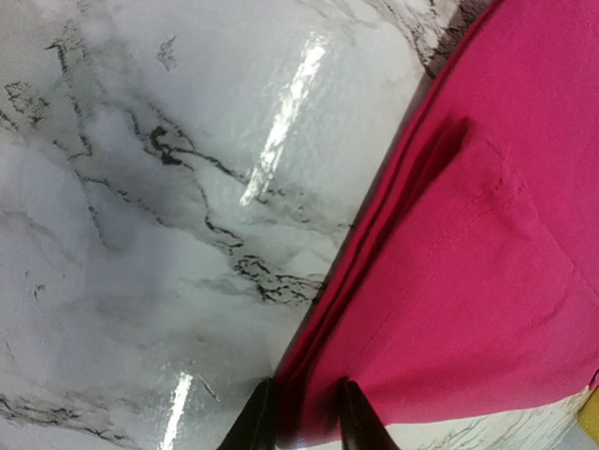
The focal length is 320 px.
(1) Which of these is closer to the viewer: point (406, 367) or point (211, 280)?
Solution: point (211, 280)
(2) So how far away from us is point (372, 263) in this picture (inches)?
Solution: 3.4
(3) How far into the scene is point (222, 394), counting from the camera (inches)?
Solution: 3.5
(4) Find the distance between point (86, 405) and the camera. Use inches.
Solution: 3.0
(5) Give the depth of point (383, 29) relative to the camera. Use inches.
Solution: 2.6
